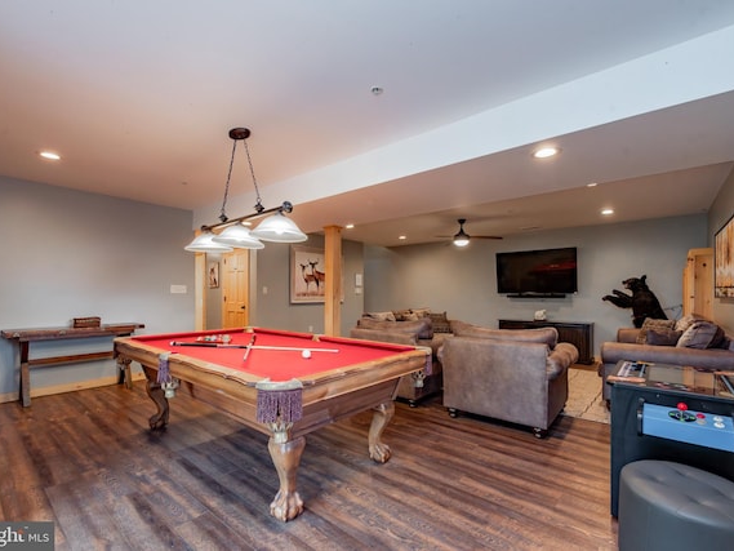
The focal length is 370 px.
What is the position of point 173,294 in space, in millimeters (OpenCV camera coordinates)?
(-2824, 285, 5444)

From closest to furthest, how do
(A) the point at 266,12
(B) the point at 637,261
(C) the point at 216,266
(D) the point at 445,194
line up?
(A) the point at 266,12, (D) the point at 445,194, (B) the point at 637,261, (C) the point at 216,266

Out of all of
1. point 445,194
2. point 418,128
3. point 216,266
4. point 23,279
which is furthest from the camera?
point 216,266

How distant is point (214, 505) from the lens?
84.3 inches

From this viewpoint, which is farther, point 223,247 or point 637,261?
point 637,261

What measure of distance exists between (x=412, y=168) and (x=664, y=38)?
162 cm

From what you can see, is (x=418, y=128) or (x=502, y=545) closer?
(x=502, y=545)

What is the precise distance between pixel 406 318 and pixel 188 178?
3543mm

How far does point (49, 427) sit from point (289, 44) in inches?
151

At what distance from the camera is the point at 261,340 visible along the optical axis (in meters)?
3.51

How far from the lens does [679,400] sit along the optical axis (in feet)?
5.57

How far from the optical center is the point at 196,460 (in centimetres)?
270

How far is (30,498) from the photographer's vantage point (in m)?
2.22

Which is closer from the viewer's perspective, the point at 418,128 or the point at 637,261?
the point at 418,128

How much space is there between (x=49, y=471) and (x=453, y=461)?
9.11ft

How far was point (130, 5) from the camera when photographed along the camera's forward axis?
5.31 ft

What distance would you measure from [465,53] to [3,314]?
5342 millimetres

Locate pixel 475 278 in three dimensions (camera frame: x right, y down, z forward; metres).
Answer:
(2.38, 0.06, 7.92)

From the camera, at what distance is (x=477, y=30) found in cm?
172

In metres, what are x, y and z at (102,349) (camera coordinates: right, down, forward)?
(-3.39, 0.95, 4.81)

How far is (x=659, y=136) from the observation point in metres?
2.12

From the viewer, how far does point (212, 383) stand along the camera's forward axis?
84.3 inches

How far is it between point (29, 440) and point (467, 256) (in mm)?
7292
